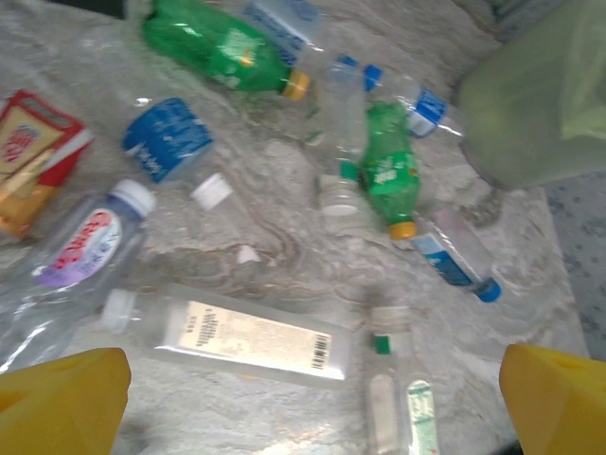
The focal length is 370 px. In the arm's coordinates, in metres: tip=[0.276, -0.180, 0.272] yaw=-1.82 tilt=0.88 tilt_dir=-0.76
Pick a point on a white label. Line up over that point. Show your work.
White label: pixel (246, 336)
Spot straight below the gripper: (169, 349)
Offset right in the image: about 0.056 m
Offset up in the image: about 0.010 m
Image right, in the arm's axes = (cos(yaw), sin(yaw)) = (cos(-1.82), sin(-1.82)) = (-0.247, -0.969)
Image up, in the arm's axes = (-sin(yaw), cos(yaw)) = (0.969, -0.247)
Move = offset right * image right + offset up * image up = 0.056 * (-0.247, -0.969) + 0.010 * (0.969, -0.247) = (-0.004, -0.057) m
Goal = tip + move = (0.276, -0.180) + (-0.004, -0.057) = (0.272, -0.237) m
Distance to move = sqrt((-0.004)^2 + (-0.057)^2) = 0.057 m
Already lined up (within 0.02 m)? 0.057 >= 0.02, so no
